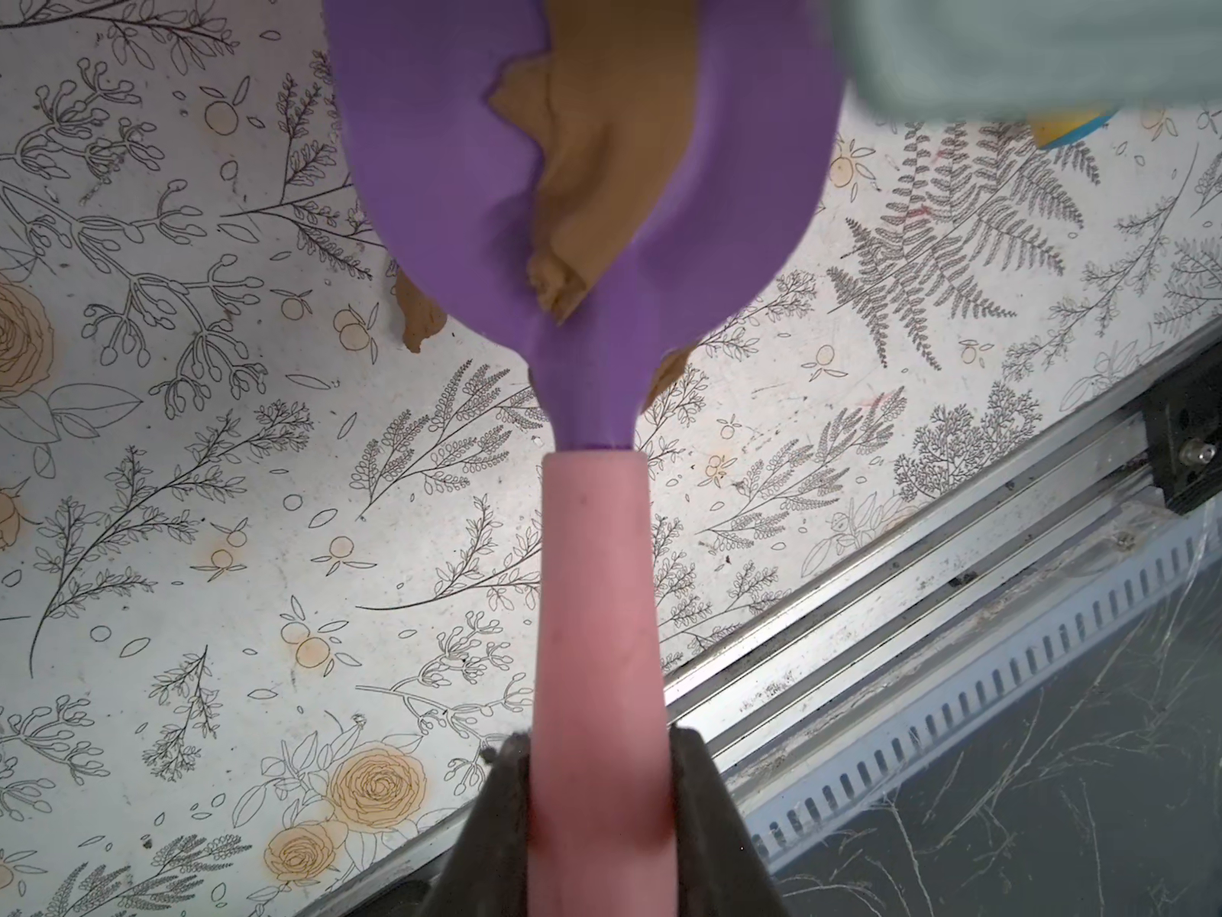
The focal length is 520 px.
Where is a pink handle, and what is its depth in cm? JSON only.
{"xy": [604, 845], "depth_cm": 7.1}
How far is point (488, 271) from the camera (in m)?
0.079
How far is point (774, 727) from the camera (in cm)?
25.7
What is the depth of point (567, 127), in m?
0.072
